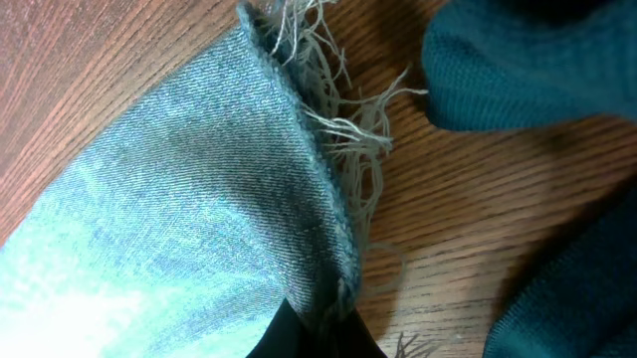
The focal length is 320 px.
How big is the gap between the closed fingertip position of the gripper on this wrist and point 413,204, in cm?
4.1

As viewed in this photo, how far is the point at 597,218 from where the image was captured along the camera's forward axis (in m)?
0.082

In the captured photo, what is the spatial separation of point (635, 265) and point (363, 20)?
8.6 cm

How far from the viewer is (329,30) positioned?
90mm

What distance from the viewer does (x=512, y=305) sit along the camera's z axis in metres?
0.092

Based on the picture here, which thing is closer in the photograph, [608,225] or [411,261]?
[608,225]

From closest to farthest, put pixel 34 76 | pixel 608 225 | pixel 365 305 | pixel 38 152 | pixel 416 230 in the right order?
pixel 608 225, pixel 416 230, pixel 365 305, pixel 34 76, pixel 38 152

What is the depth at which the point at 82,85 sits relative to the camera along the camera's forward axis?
139mm

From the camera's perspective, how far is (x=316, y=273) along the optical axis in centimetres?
8.4

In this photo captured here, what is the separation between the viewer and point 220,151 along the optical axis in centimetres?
10.2

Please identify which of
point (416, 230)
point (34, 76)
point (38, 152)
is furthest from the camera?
point (38, 152)

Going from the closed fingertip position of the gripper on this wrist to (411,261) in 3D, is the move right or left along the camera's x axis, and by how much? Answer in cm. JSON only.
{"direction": "right", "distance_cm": 3.3}

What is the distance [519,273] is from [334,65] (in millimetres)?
83

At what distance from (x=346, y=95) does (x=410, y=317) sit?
8.4 centimetres

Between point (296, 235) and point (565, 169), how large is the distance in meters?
0.071

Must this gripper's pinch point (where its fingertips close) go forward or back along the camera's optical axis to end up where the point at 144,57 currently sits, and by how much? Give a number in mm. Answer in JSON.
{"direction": "forward", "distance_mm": 25}

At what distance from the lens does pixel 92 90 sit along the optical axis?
13.8 centimetres

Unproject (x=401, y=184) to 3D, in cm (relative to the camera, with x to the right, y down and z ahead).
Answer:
(2.7, 0.2, 10.0)

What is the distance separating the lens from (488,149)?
86 mm

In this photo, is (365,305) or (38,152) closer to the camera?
(365,305)

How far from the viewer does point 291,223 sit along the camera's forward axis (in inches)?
3.54

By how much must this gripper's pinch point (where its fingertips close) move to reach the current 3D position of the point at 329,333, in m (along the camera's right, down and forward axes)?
(0.003, -0.004, -0.030)

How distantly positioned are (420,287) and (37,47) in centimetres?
18.9

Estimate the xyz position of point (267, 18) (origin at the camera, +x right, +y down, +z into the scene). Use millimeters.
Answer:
(-13, -44, 89)

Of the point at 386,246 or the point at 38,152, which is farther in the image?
the point at 38,152

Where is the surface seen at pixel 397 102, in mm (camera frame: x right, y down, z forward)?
(23, -21, 90)
